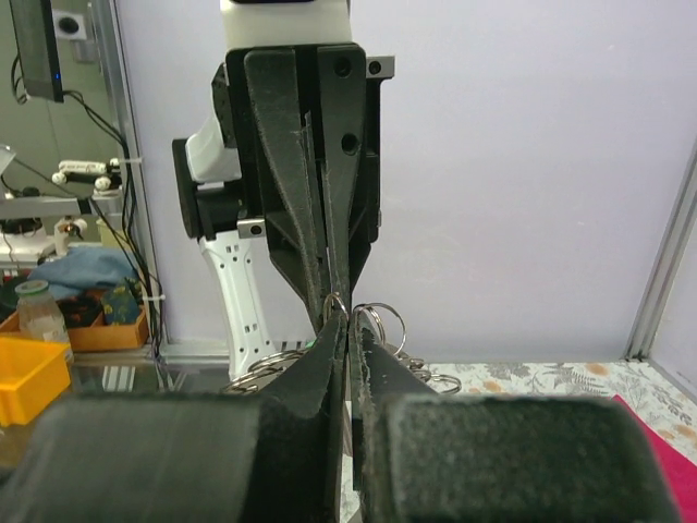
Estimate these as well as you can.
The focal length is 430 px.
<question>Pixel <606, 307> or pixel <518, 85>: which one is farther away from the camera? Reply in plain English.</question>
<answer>Of pixel <606, 307> and pixel <518, 85>, the camera is farther from pixel <606, 307>.</answer>
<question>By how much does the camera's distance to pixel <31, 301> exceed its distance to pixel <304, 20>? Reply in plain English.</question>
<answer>Behind pixel <304, 20>, at a greater camera distance, sits pixel <31, 301>, by 530 millimetres.</answer>
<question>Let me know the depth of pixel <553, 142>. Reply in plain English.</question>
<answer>The distance between the lens and pixel <553, 142> is 760 millimetres.</answer>
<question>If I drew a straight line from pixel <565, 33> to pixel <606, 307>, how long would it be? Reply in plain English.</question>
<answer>The vector from pixel <565, 33> to pixel <606, 307> has a length of 548 millimetres.</answer>
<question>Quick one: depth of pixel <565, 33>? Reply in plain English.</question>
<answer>Looking through the camera, pixel <565, 33> is about 691 millimetres away.</answer>
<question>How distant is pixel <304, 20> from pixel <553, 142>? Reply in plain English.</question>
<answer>From pixel <553, 142> to pixel <304, 20> it is 700 millimetres.</answer>
